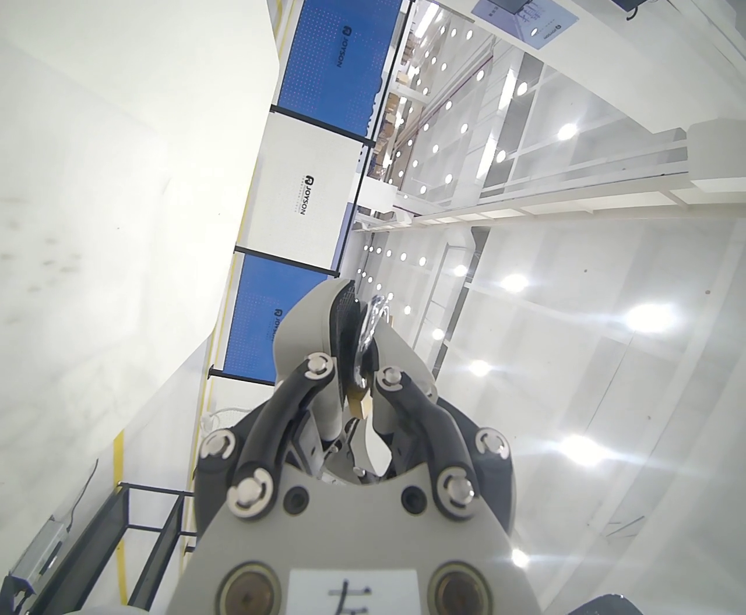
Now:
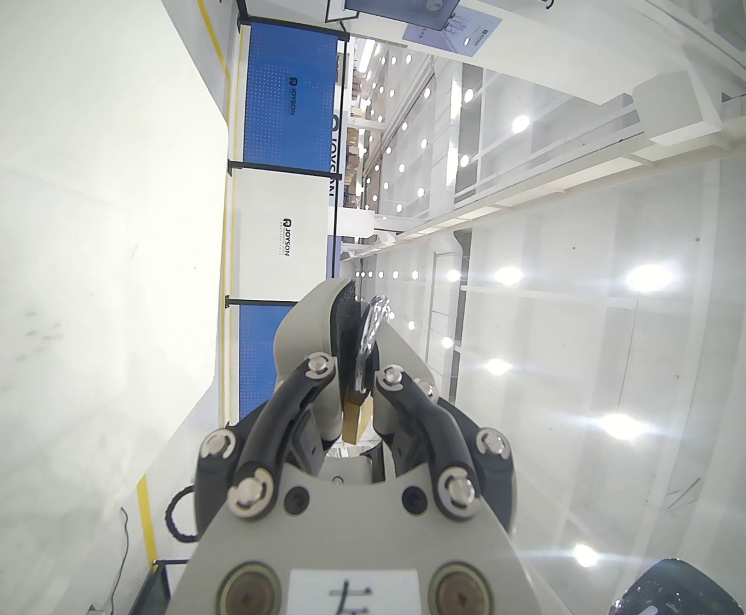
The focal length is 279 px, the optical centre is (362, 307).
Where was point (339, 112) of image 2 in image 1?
[387, 75]
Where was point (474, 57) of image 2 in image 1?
[540, 51]
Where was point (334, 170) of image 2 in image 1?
[369, 135]
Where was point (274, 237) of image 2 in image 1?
[293, 192]
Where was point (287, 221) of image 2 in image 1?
[309, 179]
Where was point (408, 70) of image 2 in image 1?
[466, 47]
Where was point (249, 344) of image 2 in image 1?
[246, 295]
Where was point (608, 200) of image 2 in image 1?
[633, 232]
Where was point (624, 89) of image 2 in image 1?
[680, 124]
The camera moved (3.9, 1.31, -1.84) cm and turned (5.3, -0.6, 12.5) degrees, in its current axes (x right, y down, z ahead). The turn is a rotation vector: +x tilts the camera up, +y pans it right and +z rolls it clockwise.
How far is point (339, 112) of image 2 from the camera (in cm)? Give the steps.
Match in image 1: (387, 75)
Lens distortion: too large to triangulate
Depth ≈ 293.4 cm
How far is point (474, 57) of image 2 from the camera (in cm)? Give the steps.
Match in image 1: (540, 51)
Lens distortion: too large to triangulate
Depth ≈ 255.7 cm
